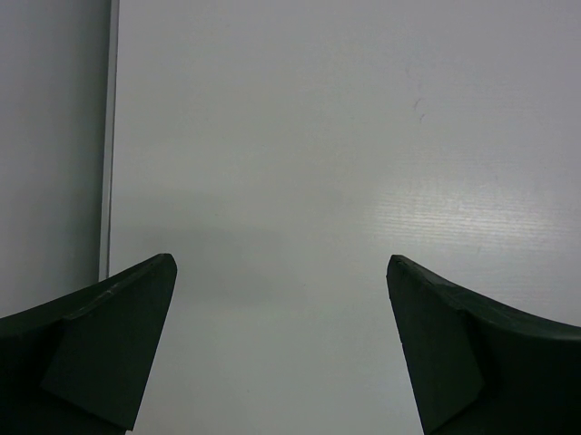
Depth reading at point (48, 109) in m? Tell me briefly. Depth: 0.424 metres.
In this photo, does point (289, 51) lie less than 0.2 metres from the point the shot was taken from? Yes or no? no
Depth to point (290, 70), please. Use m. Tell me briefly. 0.400 metres from the camera.
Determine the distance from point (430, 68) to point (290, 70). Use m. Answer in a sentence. It's about 0.156 metres.
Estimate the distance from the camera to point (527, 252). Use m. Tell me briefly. Approximately 0.380 metres.
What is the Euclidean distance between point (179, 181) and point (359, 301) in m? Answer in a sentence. I'd say 0.246 metres.
